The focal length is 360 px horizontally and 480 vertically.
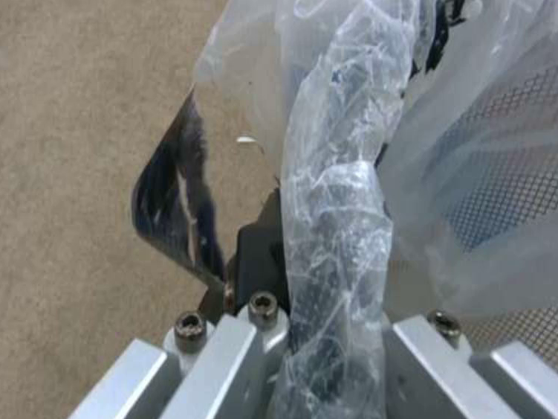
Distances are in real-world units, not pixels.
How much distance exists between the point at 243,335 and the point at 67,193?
46.2cm

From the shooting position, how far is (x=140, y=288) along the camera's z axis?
1.405 feet

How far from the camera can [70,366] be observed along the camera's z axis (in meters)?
0.378

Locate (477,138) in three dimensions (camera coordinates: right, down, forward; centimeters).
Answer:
(9.6, -2.6, 18.3)

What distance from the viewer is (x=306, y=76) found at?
0.114 metres

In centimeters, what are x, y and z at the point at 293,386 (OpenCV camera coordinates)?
(0.4, 3.4, 9.4)

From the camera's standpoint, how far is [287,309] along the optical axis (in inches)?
4.19

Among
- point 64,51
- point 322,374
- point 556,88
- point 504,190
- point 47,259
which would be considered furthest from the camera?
point 64,51

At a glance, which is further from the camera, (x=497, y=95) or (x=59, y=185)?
(x=59, y=185)

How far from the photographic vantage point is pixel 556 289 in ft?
0.659

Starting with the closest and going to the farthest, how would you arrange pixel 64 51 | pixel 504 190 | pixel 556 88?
pixel 556 88
pixel 504 190
pixel 64 51

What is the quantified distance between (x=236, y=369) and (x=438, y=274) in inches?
7.45

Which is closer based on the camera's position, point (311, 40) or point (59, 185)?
point (311, 40)

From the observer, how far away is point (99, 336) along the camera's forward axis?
39.7 centimetres

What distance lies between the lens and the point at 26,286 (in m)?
0.404

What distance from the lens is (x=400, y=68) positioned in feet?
0.345

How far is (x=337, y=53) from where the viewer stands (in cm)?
10.8

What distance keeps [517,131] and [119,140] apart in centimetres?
47.7

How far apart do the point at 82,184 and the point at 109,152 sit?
0.051 meters

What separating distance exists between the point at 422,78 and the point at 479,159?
0.090m

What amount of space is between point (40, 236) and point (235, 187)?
9.91 inches

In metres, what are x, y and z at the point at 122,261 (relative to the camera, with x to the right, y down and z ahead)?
(-0.192, 0.048, 0.438)

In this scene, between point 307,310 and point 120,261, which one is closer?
point 307,310
